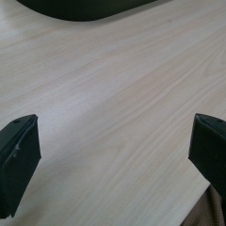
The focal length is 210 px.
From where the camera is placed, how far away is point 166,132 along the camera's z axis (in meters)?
0.183

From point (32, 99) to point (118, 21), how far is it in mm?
134

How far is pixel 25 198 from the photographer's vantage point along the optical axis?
12.2 cm

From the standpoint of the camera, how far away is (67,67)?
174 millimetres

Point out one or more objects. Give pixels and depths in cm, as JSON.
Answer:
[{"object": "tray", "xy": [84, 11], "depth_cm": 19.4}]

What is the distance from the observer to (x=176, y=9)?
276 millimetres

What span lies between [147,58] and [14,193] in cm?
18.3

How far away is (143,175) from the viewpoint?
15.8cm

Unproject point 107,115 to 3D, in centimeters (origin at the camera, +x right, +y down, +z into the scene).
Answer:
(-0.5, 0.2, 16.9)

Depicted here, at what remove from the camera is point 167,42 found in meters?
0.238

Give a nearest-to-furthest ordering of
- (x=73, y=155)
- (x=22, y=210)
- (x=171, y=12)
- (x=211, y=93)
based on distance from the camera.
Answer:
1. (x=22, y=210)
2. (x=73, y=155)
3. (x=211, y=93)
4. (x=171, y=12)

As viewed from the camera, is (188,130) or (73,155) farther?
(188,130)

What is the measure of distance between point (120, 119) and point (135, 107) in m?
0.019

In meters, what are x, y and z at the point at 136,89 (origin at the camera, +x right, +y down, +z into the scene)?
(0.022, -0.021, 0.192)

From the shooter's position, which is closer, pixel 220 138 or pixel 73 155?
pixel 220 138

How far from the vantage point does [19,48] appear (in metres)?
0.165

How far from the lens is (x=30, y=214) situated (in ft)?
0.391

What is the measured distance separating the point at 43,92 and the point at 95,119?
0.046 m
